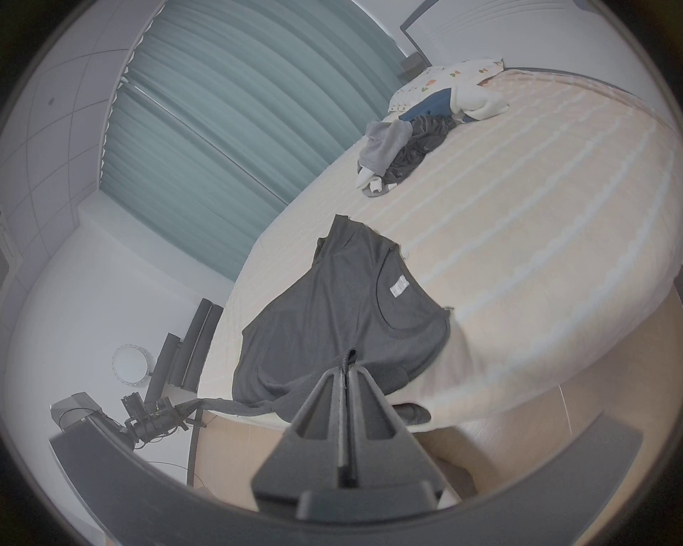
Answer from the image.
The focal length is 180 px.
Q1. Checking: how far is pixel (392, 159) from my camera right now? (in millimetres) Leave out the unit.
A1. 394

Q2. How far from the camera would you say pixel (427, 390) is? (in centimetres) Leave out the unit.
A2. 17.5

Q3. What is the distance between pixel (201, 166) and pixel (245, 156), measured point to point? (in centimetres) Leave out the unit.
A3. 50.9

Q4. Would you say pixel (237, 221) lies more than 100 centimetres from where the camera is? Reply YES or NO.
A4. YES

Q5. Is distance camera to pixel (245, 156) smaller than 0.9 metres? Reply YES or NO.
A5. NO

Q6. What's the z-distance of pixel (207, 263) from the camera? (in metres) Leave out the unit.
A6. 2.366

